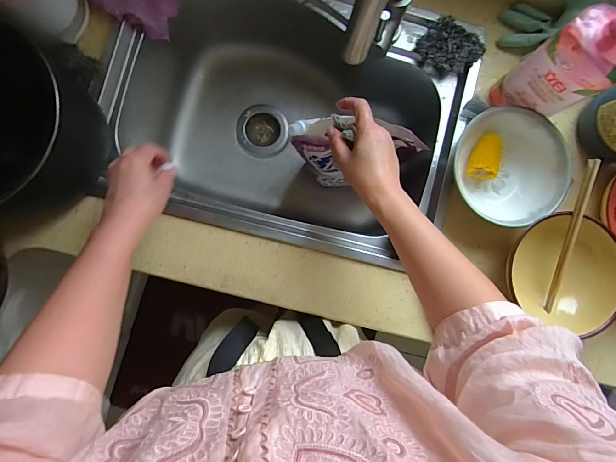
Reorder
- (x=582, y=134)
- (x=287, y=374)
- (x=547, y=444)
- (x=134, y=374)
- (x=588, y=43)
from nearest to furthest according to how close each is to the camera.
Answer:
(x=547, y=444) → (x=287, y=374) → (x=588, y=43) → (x=582, y=134) → (x=134, y=374)

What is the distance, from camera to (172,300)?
1.262 meters

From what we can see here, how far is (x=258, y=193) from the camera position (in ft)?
2.373

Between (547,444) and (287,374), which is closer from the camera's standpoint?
(547,444)

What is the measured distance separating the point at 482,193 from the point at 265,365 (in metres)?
0.403

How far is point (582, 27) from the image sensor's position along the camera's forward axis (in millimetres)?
360

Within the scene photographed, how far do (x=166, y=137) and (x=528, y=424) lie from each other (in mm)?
696

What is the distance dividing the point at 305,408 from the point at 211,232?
0.352 metres

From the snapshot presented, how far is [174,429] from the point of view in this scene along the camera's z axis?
25.7 cm

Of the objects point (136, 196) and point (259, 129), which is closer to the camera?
point (136, 196)

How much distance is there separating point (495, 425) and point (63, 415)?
31.2cm

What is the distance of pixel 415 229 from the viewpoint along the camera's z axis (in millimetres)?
362

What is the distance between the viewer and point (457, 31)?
20.17 inches

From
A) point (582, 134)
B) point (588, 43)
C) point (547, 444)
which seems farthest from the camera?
point (582, 134)

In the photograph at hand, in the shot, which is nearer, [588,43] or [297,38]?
[588,43]

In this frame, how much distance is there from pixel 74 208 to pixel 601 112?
777mm

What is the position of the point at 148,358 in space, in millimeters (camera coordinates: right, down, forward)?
(-528, 421, 1212)

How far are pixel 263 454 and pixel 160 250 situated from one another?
39.2 centimetres

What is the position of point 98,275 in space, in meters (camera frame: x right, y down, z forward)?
(-0.204, 0.043, 0.359)

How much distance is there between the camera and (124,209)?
394 millimetres

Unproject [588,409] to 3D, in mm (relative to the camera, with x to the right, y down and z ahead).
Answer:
(182, 115, 216)

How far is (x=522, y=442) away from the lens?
0.208 m

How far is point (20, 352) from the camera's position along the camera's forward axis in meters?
0.312
